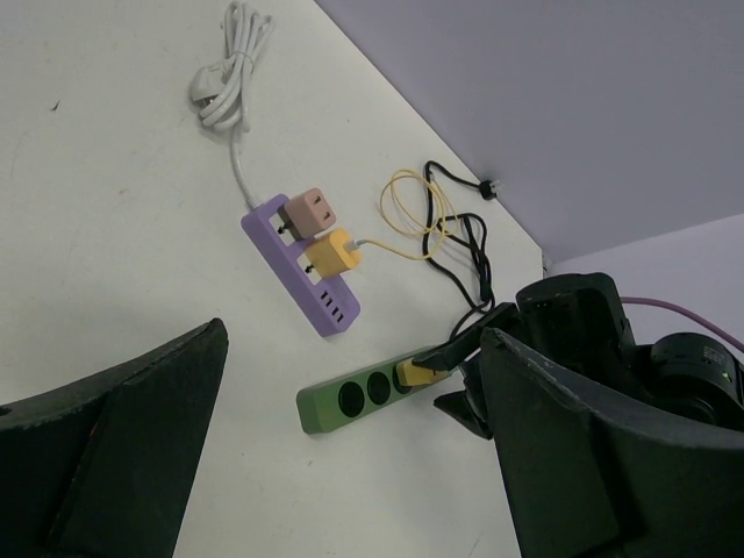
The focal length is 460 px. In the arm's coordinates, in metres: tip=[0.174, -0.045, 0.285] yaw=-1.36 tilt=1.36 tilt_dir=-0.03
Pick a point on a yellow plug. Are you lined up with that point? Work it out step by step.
Yellow plug: at (417, 373)
Going straight down, the gripper lands at: (77, 397)
Offset right in the image: about 0.325 m
Offset up in the image: about 0.053 m
Image right, in the arm's axes = (cos(yaw), sin(yaw)) = (cos(-1.36), sin(-1.36)) = (0.209, -0.978)
Image up, in the arm's axes = (-sin(yaw), cos(yaw)) = (0.978, 0.209)
Move = offset right * image right + offset up * image up = 0.325 * (0.209, -0.978) + 0.053 * (0.978, 0.209) = (0.120, -0.307) m
Target = tip + move = (0.174, -0.045) + (0.120, -0.307) = (0.294, -0.352) m
Length of the move = sqrt(0.120^2 + (-0.307)^2) = 0.330 m
Lined up (within 0.02 m)? 0.330 >= 0.02, so no
